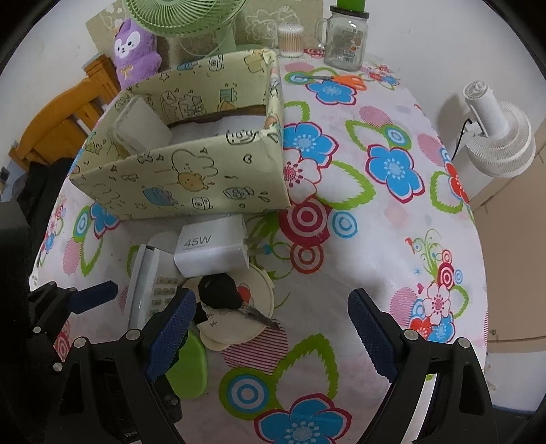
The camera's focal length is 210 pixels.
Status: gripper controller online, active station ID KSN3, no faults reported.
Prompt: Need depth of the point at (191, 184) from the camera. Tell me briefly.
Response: 0.146 m, roughly.

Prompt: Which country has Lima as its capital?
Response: Peru

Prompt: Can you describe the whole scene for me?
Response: A table is covered with a white cloth printed with bright flowers and swirls. A pale yellow patterned box stands open towards the back, with a small group of white, black and green items in front of it. A purple toy, a green fan and a clear jar are behind the box, and a white rounded device on a stand is off to the right.

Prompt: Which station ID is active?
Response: KSN3

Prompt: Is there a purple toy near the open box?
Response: Yes, there is a purple toy behind it.

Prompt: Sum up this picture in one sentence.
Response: Your black gripper is over a table with a colourful floral cloth, where an open patterned box and several small objects sit.

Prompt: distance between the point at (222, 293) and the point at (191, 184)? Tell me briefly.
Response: Looks like 0.090 m.

